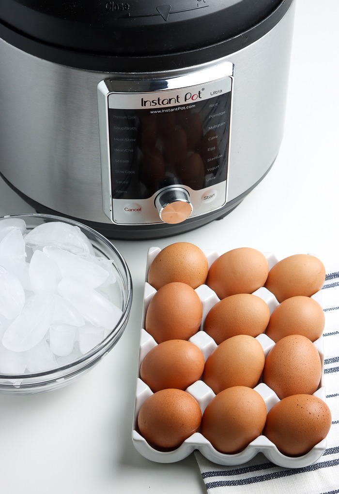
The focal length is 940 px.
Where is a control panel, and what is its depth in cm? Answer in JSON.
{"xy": [164, 146], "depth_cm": 80.4}
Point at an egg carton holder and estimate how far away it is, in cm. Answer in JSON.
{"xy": [209, 394], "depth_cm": 76.4}
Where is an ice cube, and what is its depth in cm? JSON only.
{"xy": [59, 238], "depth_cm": 85.5}
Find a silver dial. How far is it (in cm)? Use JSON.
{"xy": [174, 205], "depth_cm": 82.6}
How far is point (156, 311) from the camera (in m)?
0.804
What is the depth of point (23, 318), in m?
0.790
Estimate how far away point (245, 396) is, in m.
0.736
